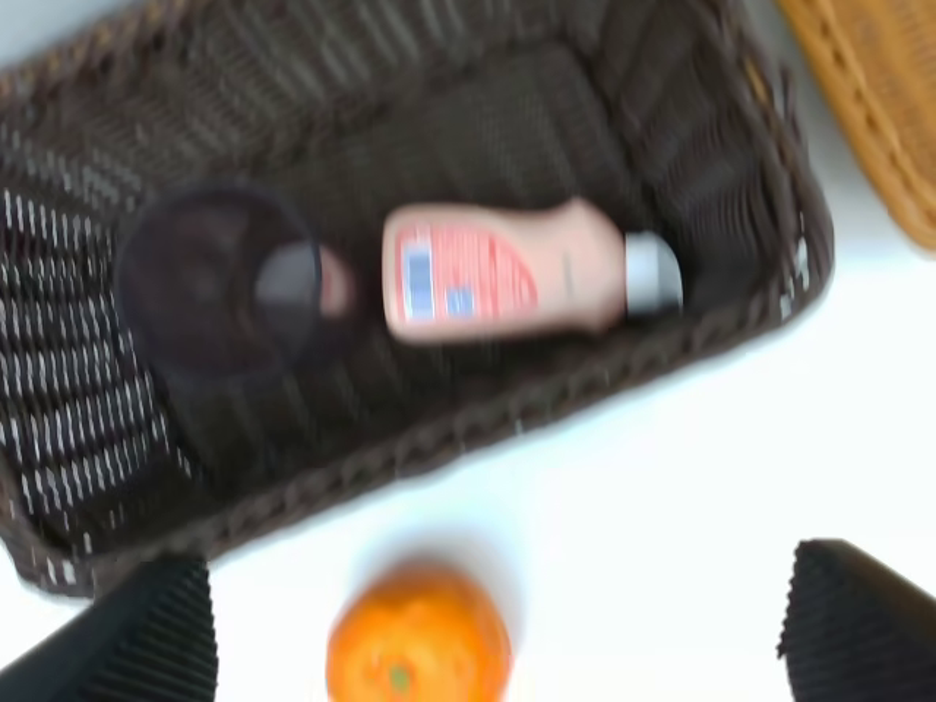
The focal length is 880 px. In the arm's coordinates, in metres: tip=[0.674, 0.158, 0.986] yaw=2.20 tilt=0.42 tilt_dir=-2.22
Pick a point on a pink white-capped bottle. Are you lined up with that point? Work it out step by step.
Pink white-capped bottle: pixel (519, 269)
Where the gripper would land: (557, 427)
Gap right in the picture ≈ -0.012 m
Gap up in the picture ≈ 0.065 m
Picture right, in the arm's axes = (cos(yaw), sin(yaw)) = (cos(2.20), sin(2.20)) = (-0.589, 0.808)
Picture up, in the arm's axes = (-sin(yaw), cos(yaw)) = (-0.808, -0.589)
Move = gap right · picture right + gap up · picture up = -0.012 · (-0.589, 0.808) + 0.065 · (-0.808, -0.589) = (-0.045, -0.048) m
New position = tip + move = (0.674, 0.158) + (-0.045, -0.048) = (0.629, 0.110) m
Distance to move = √((-0.045)² + (-0.048)²) = 0.066 m
Lined up (within 0.02 m)? 0.066 ≥ 0.02, so no
